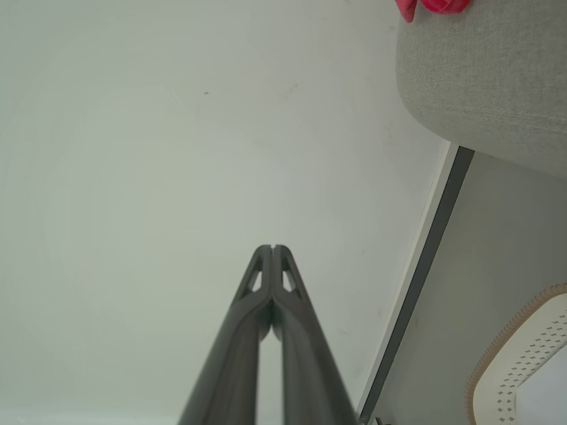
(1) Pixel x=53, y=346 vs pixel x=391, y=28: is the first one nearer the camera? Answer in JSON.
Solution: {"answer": false}
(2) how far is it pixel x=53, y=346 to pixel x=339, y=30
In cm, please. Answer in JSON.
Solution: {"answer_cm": 107.7}
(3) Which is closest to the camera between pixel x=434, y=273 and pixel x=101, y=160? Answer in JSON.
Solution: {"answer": "pixel x=101, y=160"}
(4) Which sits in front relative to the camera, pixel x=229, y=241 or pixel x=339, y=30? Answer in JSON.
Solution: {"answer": "pixel x=339, y=30"}
